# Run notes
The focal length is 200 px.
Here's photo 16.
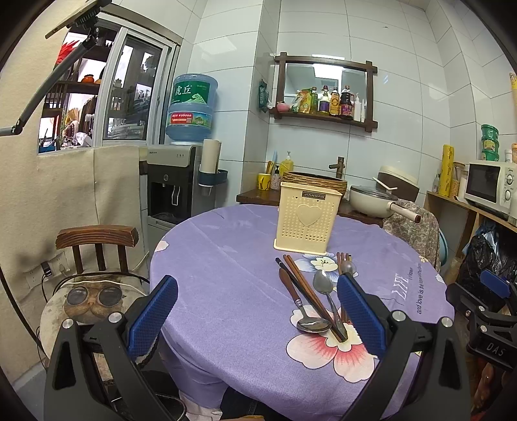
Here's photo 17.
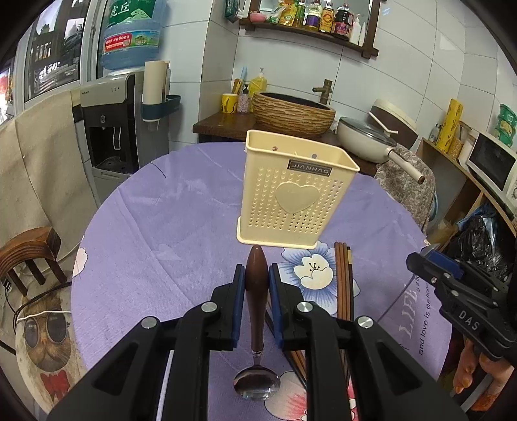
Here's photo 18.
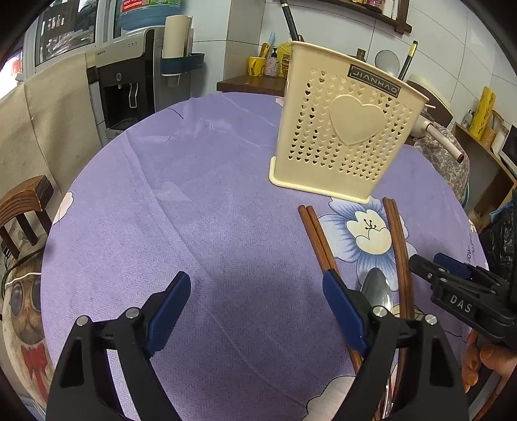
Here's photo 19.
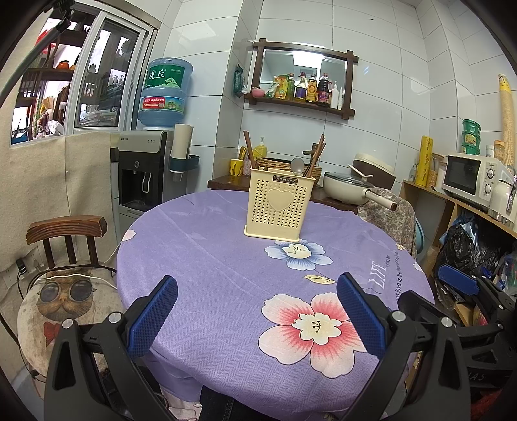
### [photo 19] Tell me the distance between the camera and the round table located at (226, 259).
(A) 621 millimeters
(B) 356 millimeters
(B)

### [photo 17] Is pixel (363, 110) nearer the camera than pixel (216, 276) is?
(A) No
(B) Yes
(A)

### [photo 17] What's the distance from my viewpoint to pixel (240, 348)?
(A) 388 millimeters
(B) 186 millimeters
(B)

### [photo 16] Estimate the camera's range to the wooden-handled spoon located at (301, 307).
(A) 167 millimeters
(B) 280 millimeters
(B)

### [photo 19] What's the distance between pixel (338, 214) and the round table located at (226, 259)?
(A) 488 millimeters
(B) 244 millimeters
(A)

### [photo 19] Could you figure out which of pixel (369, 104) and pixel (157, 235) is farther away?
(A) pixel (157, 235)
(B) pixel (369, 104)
(B)

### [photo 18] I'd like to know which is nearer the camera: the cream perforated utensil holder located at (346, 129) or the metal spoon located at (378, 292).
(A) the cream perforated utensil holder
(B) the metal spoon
(B)

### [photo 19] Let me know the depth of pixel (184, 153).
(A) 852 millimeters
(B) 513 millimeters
(A)

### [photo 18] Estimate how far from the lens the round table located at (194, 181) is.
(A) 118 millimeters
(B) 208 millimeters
(B)

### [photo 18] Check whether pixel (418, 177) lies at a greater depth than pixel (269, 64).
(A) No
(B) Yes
(A)

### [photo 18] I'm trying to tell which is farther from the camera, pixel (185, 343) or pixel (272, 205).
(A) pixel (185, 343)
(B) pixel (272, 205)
(B)

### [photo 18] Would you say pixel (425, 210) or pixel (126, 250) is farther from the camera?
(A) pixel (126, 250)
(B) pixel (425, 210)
(B)

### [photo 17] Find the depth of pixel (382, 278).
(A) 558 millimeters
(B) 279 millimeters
(B)

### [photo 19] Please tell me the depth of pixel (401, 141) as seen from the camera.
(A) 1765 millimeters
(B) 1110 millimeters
(B)

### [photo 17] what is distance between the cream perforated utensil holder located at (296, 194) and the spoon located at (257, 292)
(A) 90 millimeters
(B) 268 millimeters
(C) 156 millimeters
(C)

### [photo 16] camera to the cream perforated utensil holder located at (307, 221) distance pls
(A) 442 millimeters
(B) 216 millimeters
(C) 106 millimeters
(A)

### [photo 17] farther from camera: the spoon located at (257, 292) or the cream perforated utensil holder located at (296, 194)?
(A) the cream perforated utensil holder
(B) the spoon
(A)

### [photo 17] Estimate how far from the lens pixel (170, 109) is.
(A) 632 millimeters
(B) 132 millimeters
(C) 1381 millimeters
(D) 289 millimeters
(A)

